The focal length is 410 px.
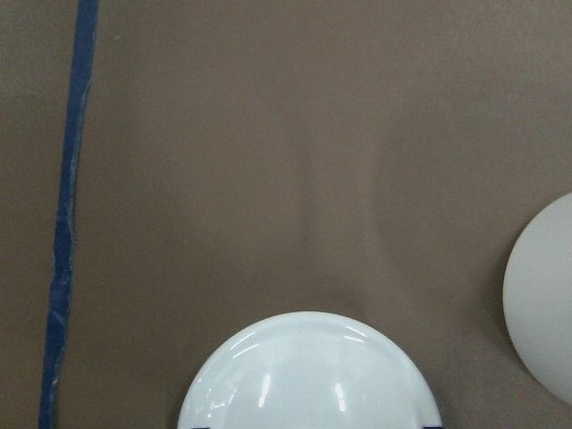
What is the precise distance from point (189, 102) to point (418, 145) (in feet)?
0.344

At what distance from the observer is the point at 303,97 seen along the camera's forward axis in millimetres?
187

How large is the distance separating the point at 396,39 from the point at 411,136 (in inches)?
1.75

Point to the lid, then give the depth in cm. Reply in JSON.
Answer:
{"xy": [308, 374], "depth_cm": 16.9}

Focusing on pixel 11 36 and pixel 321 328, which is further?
pixel 11 36

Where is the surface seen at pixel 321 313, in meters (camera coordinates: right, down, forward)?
(0.014, 0.040, 0.169)

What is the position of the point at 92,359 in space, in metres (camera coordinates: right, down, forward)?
(-0.085, 0.063, 0.181)

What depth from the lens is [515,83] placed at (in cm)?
18.6

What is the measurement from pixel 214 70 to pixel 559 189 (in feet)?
0.535

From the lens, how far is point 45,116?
187mm

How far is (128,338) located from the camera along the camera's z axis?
18.2 cm

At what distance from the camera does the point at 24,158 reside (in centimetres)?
18.7

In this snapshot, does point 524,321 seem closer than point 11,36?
Yes

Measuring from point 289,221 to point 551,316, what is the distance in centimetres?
11.1

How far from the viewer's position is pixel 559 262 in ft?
0.527

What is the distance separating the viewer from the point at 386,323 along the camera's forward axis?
0.596 ft

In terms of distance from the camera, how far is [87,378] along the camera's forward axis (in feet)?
0.594
